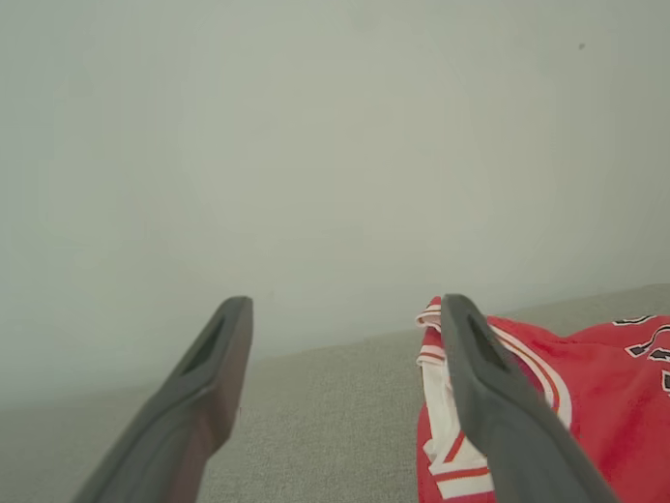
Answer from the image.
So how far away from us is pixel (177, 185) in this picture in inches? Format: JSON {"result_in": 20.1}
So how far away from us is pixel (128, 261) in this picture in inches? Format: JSON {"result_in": 21.6}
So how far away from us is pixel (156, 158) in this picture in inches? Format: JSON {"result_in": 19.7}
So how far away from us is pixel (172, 259) in this picture in inches? Format: JSON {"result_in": 21.4}
So how far away from us is pixel (627, 310) in this picture in inches? Format: JSON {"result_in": 14.4}
So how far away from us is pixel (355, 472) in this picture in inches? Format: JSON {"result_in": 10.4}
